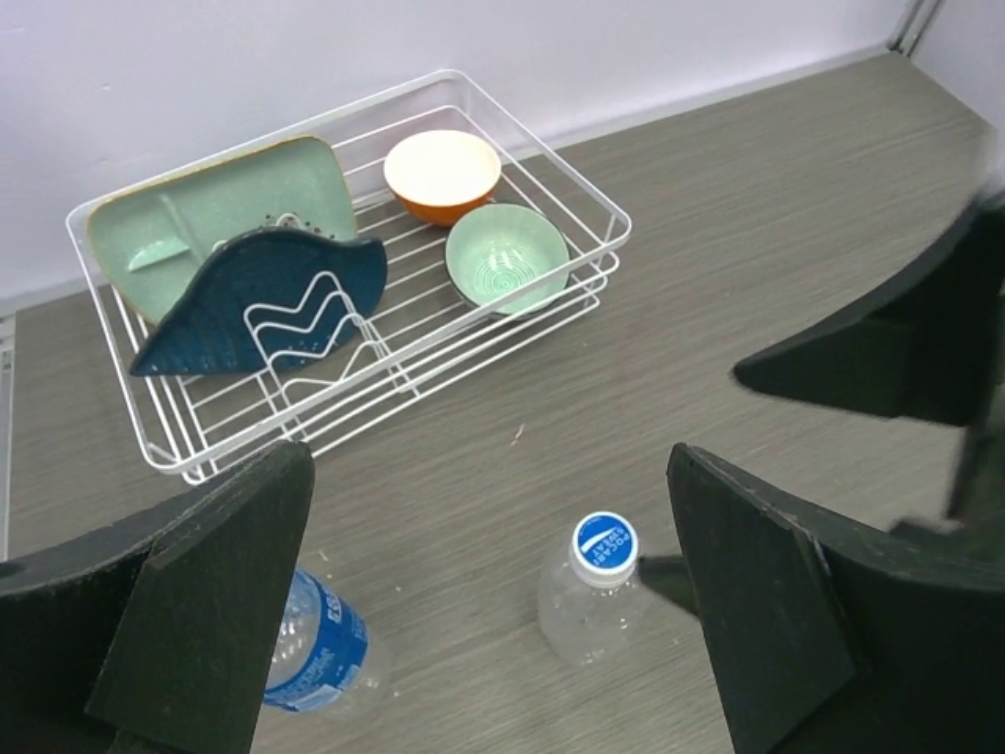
Input: To pick up the cap, how wide is it across?
A: 3 cm
B: 5 cm
Output: A: 3 cm
Input: Give me the direct distance from the cap at column 605, row 541 to the pale green bowl at column 504, row 244.
A: 18 cm
B: 9 cm
C: 69 cm
D: 35 cm
Output: D: 35 cm
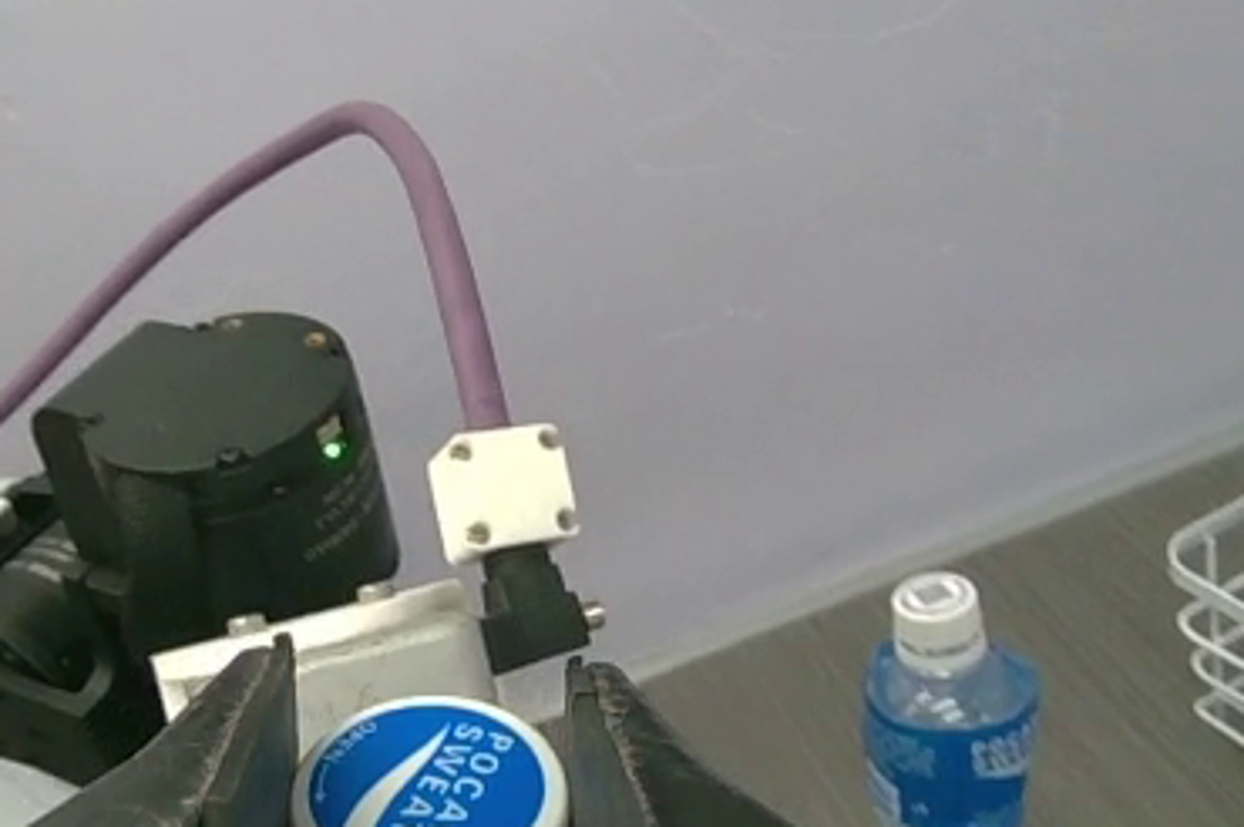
Input: To pick up the white cap at column 939, row 633, how wide is it across? Round it.
Output: 3 cm.
